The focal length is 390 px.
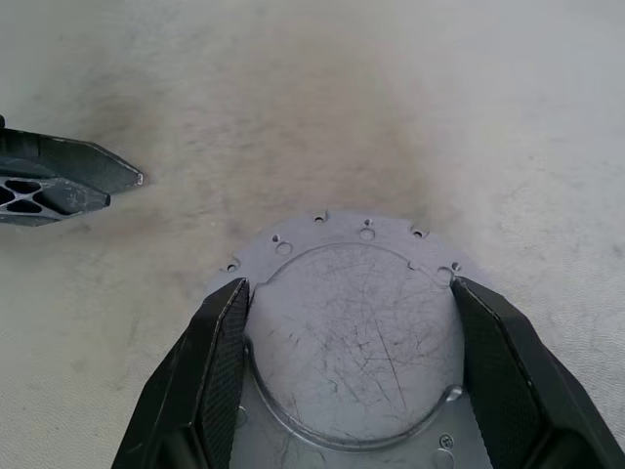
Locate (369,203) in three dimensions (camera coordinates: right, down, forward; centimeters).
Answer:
(2.4, -1.1, 14.7)

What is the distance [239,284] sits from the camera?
0.337 ft

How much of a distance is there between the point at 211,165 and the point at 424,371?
121mm

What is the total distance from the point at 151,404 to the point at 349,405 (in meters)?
0.044

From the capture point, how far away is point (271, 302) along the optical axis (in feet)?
0.339

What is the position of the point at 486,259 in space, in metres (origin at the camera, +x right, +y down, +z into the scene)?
(0.061, 0.009, 0.130)

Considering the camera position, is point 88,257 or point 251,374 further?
point 88,257

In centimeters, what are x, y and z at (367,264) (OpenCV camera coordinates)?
(1.7, 0.9, 10.8)

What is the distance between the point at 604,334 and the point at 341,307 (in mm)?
79

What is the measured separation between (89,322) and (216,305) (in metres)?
0.073

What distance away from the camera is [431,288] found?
10.4cm

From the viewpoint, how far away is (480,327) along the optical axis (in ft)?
0.283

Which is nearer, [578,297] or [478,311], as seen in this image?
[478,311]

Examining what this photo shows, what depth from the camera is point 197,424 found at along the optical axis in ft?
0.207

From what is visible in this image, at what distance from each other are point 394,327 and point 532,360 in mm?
34

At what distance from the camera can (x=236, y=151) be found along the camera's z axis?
17.0 centimetres

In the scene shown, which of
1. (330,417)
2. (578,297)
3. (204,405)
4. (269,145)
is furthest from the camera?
(269,145)

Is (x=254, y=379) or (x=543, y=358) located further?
(x=254, y=379)

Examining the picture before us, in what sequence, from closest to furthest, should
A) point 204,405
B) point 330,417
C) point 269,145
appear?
point 204,405
point 330,417
point 269,145

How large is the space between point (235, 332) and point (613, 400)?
0.102m

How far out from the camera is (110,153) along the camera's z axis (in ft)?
0.511

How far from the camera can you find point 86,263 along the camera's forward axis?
15.1 cm

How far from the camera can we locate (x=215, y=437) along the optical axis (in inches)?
2.75
